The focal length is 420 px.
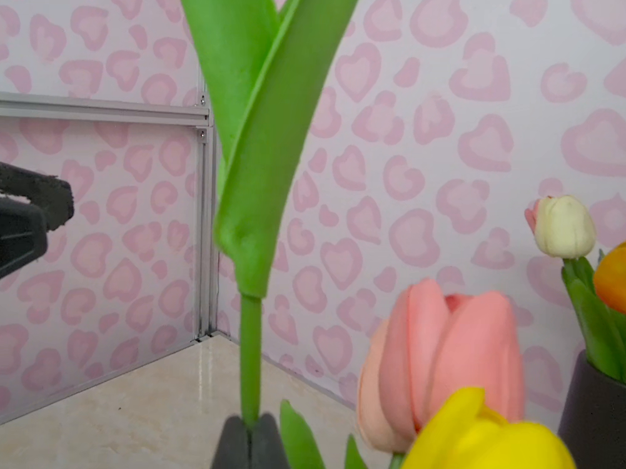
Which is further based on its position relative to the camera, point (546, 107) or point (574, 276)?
point (546, 107)

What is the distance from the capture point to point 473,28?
518mm

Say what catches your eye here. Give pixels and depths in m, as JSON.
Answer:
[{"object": "stem", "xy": [251, 356], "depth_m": 0.094}]

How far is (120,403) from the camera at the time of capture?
0.58 metres

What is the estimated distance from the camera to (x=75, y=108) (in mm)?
552

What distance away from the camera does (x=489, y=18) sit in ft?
1.66

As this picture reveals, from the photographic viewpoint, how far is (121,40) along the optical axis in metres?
0.62

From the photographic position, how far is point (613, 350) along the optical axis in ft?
1.11

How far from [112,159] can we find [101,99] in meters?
0.09

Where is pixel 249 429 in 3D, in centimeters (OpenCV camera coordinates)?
(-1.4, 3.8, 8.9)

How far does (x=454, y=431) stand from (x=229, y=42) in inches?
3.60

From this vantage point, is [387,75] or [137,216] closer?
[387,75]

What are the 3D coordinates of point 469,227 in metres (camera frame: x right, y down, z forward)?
(0.183, -0.010, 0.548)

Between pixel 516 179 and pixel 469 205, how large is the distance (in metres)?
0.06

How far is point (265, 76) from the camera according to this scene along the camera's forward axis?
8.3 centimetres

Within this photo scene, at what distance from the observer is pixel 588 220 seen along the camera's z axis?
0.34m

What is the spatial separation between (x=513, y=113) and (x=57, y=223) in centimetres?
48.9

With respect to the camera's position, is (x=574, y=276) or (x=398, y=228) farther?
(x=398, y=228)
